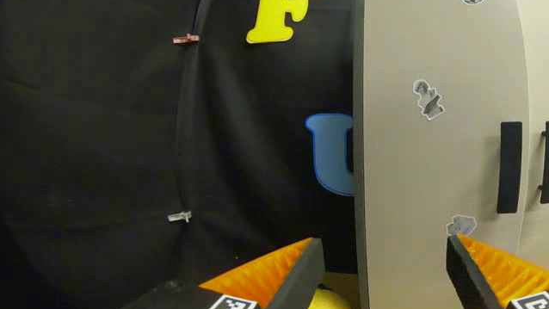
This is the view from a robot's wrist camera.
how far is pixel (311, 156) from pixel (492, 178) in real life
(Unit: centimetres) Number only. 66
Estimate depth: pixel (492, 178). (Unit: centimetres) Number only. 32
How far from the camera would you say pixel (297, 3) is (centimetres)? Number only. 92
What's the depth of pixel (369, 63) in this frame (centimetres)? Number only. 40
